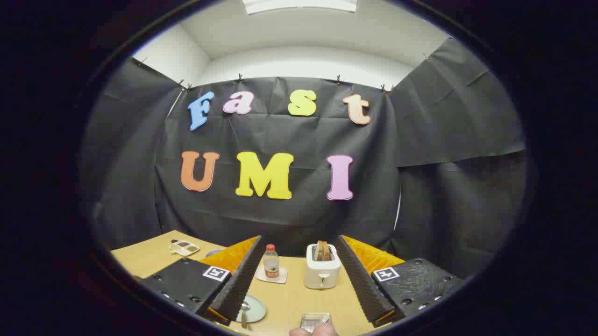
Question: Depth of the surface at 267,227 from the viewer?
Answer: 31.4 in

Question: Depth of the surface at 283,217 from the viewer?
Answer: 32.1 in

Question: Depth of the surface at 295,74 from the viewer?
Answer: 38.5 in

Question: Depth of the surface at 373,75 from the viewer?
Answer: 41.4 in

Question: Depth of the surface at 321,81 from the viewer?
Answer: 38.6 in

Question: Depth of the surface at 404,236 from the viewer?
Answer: 27.0 in

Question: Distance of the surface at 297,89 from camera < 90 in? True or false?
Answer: true

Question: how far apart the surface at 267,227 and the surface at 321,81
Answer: 49.1 in

